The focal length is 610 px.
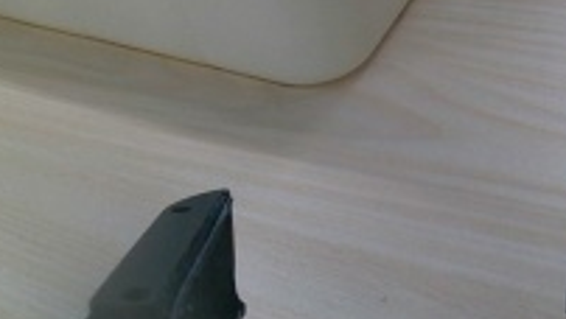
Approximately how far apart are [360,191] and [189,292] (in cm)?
10.8

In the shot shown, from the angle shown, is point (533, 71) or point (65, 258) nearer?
point (65, 258)

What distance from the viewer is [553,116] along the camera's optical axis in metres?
0.19

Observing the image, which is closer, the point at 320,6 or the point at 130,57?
the point at 320,6

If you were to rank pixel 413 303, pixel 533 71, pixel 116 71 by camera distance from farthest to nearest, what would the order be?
1. pixel 116 71
2. pixel 533 71
3. pixel 413 303

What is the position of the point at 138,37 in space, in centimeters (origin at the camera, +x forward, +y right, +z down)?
(23.6, -5.3, -4.5)

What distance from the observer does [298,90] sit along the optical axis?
8.51 inches

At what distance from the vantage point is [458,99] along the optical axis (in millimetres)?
200

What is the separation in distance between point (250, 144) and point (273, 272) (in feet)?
0.17

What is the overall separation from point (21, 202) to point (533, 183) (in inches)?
6.24

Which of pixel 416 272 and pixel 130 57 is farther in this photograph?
pixel 130 57

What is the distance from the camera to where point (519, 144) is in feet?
0.59

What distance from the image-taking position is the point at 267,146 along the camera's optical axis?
0.655 ft

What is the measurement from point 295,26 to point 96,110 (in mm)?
83

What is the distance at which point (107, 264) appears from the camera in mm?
178

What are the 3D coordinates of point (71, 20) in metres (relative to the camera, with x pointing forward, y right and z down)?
(0.251, -0.081, -0.054)

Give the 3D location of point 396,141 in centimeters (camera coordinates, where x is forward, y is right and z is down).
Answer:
(19.1, 3.6, -0.6)

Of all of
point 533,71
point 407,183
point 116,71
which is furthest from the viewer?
point 116,71

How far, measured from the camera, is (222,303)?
94 mm

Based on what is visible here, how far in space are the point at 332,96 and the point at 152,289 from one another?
14.8 cm

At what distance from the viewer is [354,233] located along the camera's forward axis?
169 millimetres

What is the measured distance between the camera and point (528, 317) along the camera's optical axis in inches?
5.55

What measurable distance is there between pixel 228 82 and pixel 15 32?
0.11 m
